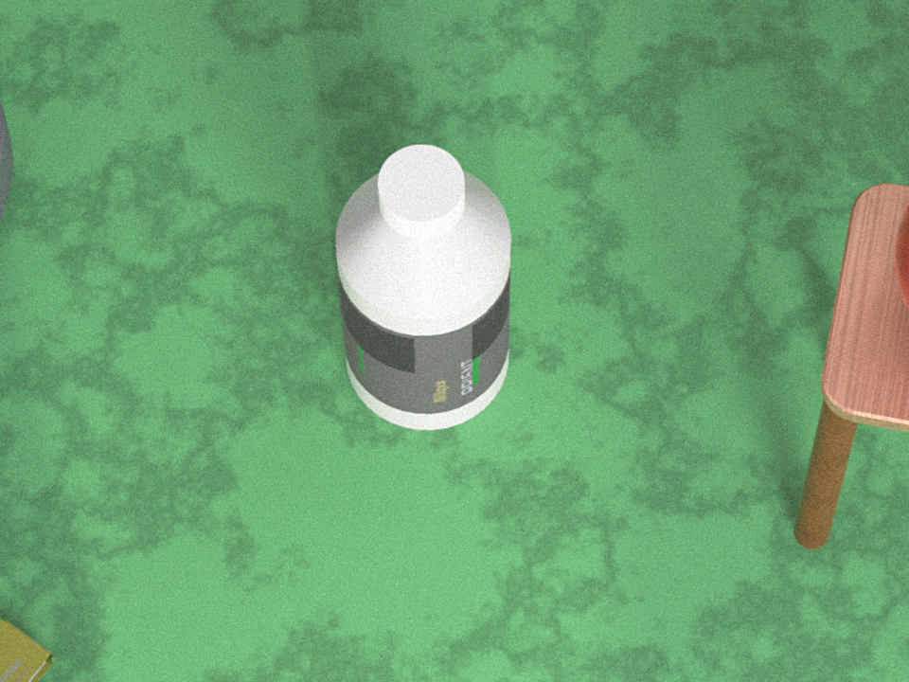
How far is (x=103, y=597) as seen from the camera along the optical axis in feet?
4.108

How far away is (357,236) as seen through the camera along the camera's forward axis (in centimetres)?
119.0

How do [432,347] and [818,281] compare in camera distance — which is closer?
[432,347]

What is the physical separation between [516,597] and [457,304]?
0.126 m

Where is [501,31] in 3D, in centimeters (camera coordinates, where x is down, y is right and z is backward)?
(-12.4, 1.9, -135.3)

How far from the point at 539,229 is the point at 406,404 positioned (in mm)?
101

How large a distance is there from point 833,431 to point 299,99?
11.55 inches

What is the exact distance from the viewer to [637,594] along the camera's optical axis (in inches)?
49.25

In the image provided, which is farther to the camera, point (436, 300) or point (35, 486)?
point (35, 486)

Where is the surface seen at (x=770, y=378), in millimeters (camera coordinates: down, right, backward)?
(14, 121, -1288)

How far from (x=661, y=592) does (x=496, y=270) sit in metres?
0.145

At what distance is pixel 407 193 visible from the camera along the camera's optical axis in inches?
45.73

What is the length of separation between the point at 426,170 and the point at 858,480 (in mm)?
223

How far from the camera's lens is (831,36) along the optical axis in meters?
1.351

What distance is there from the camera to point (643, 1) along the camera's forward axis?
135.8 cm

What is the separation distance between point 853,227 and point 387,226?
162mm

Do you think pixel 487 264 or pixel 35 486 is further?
pixel 35 486

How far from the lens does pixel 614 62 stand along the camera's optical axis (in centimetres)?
134.6

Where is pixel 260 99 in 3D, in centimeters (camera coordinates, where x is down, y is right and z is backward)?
(-9.6, -7.7, -134.0)

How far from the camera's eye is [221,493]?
1.269 meters

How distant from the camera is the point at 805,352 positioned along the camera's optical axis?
1292mm
